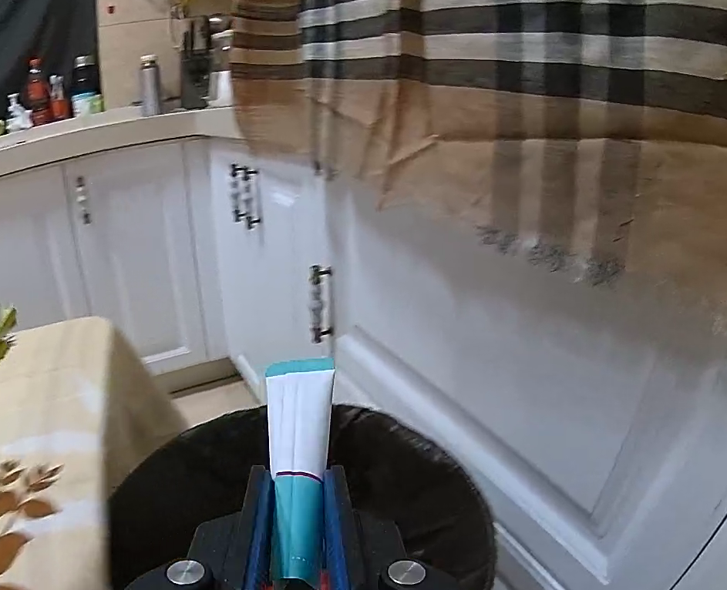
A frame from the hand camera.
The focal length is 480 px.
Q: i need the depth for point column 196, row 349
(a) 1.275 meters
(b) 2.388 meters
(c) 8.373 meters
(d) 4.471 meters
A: a
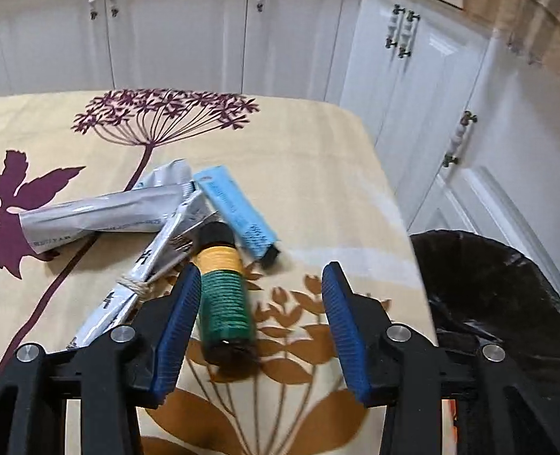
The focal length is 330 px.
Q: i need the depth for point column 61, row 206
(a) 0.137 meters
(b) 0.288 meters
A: a
